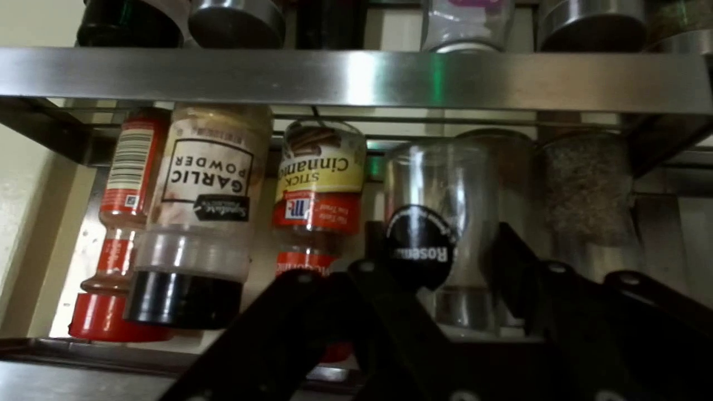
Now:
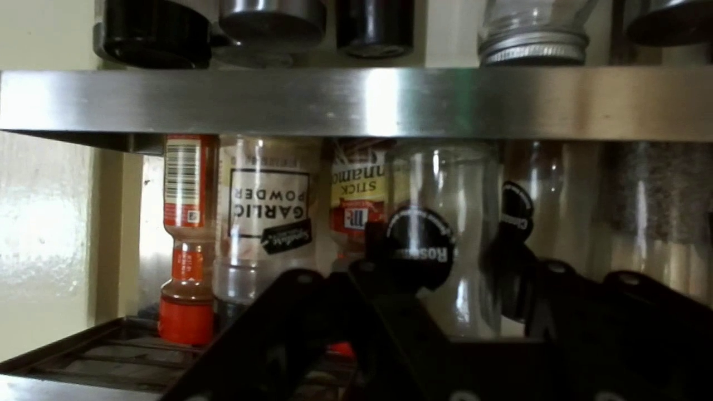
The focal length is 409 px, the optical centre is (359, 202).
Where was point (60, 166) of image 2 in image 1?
[8, 170]
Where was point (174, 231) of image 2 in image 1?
[109, 219]
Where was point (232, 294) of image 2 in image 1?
[155, 263]
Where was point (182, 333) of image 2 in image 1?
[93, 326]
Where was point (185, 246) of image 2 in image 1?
[117, 234]
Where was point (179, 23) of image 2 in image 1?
[151, 23]
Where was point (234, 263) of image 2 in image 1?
[162, 228]
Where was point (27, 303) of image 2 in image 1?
out of view
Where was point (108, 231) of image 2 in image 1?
[40, 239]
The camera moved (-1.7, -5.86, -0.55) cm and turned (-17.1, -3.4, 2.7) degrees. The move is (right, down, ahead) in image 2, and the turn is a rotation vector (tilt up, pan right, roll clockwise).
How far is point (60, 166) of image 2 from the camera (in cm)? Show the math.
Same point in image 1: (8, 170)
Lens distortion: small
With the camera's turn undone = (8, 170) rotated by (17.1, 3.4, -2.7) degrees = (24, 62)
Disparity in y = 62 - 166 = -104 px
Pixels from centre = 62 - 202 = -140 px
Depth = (focal length × move down - pixels from centre × move ahead) / disparity = (409 × (-5.86) - (-140) × (-0.55)) / (-104) = (-2396.74 - 77) / (-104) = -2473.74 / (-104) = 23.8 cm
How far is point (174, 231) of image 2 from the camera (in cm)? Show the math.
Same point in image 1: (109, 219)
Lens distortion: small
With the camera's turn undone = (109, 219) rotated by (17.1, 3.4, -2.7) degrees = (133, 107)
Disparity in y = 107 - 231 = -124 px
Pixels from centre = 107 - 202 = -95 px
Depth = (focal length × move down - pixels from centre × move ahead) / disparity = (409 × (-5.86) - (-95) × (-0.55)) / (-124) = (-2396.74 - 52.25) / (-124) = -2448.99 / (-124) = 19.7 cm
